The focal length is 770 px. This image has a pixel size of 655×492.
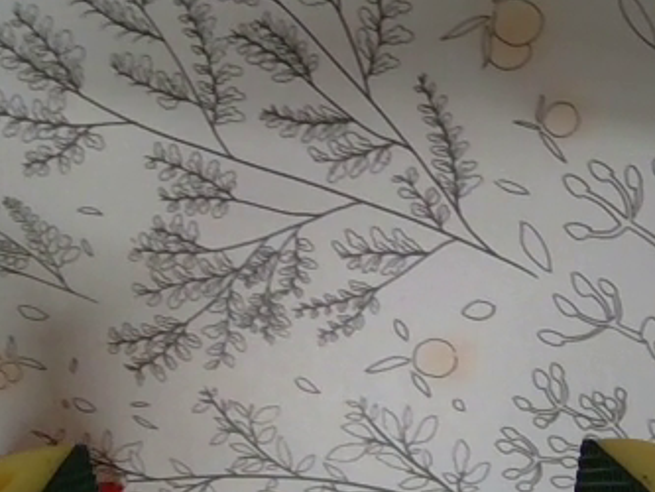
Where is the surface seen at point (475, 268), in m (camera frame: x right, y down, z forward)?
(0.030, 0.004, 0.155)

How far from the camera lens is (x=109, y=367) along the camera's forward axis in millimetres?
169

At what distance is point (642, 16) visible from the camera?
0.452 ft

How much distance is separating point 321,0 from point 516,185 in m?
0.052

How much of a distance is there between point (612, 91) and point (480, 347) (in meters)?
0.057

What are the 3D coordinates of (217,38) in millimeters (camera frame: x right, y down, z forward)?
(-21, -40, 146)

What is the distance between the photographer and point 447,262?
0.511 feet

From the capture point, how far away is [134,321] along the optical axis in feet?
0.544

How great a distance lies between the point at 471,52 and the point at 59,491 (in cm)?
10.2

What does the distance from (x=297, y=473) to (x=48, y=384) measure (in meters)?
0.059

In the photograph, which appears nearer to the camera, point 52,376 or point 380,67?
point 380,67

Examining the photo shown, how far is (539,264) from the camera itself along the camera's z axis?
154 mm

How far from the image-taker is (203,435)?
173 millimetres

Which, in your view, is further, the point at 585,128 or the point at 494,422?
the point at 494,422

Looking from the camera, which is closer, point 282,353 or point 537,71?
point 537,71

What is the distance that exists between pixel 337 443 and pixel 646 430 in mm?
65

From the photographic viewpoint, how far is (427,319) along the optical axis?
6.29 inches

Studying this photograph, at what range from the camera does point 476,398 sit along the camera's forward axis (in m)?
0.164

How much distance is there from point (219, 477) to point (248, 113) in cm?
8.2

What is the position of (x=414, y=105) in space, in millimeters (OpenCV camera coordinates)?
(17, -27, 146)

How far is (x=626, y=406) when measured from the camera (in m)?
0.162
